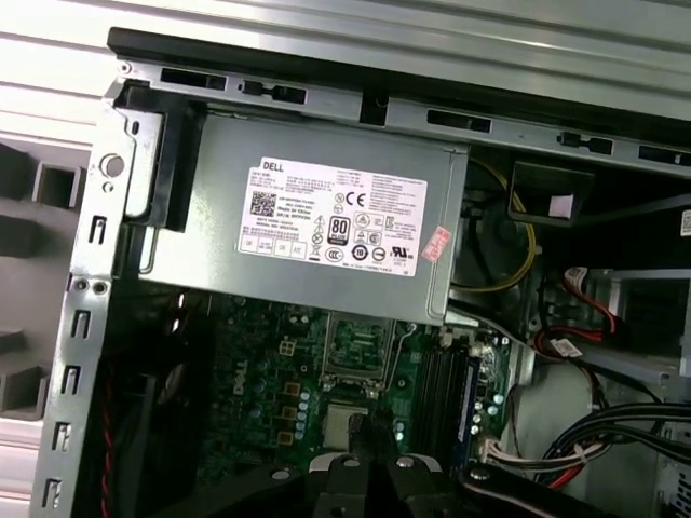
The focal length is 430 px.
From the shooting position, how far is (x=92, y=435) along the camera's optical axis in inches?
6.79

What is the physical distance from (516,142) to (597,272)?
0.133 metres

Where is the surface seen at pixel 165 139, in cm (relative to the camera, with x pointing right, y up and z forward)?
(-7.3, 5.2, 17.5)

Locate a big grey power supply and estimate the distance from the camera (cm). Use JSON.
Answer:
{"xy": [325, 226], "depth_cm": 18.6}

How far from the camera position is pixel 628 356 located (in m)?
0.228

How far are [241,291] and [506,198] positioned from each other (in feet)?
0.411

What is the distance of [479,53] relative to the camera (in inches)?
13.92

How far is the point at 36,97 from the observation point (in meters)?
0.345

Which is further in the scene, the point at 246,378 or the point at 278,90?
the point at 246,378

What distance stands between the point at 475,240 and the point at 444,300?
16.9 centimetres

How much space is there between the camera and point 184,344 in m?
0.252

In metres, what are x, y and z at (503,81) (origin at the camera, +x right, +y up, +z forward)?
(0.133, 0.153, 0.354)

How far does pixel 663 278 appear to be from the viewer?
0.212 m

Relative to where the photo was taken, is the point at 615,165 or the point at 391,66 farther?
the point at 391,66

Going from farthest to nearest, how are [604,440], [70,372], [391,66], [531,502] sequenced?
[391,66]
[604,440]
[70,372]
[531,502]

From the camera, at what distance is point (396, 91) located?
6.91 inches

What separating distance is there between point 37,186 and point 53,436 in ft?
0.665

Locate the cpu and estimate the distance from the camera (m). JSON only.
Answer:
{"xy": [336, 424], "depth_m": 0.317}

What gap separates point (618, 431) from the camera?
0.865 ft
